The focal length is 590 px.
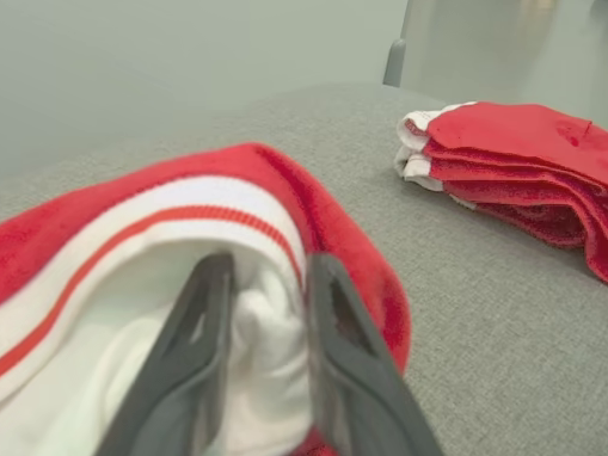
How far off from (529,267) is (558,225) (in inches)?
1.20

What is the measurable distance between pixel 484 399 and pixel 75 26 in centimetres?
59.8

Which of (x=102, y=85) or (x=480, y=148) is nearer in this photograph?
(x=480, y=148)

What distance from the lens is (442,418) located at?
239mm

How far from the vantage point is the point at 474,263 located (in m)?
0.341

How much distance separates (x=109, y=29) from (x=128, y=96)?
0.091m

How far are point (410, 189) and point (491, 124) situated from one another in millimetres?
74

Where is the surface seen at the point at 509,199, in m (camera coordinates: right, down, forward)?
(0.111, -0.015, 0.330)

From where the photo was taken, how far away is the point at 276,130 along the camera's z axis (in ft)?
1.550

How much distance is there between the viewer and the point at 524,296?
0.324m

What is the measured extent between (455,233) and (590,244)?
0.077 m

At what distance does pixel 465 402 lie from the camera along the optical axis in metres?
0.249

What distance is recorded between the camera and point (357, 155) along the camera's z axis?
0.449 metres

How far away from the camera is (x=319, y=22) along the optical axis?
977 millimetres

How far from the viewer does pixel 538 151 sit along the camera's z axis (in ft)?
1.068

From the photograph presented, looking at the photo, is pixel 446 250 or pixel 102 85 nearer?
pixel 446 250

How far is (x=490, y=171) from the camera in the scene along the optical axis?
13.25 inches

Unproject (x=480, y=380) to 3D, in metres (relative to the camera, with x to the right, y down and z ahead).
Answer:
(0.077, 0.067, 0.263)

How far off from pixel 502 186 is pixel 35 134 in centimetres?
54.4

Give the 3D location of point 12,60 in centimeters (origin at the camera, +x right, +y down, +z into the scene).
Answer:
(-31.4, -18.2, 60.2)
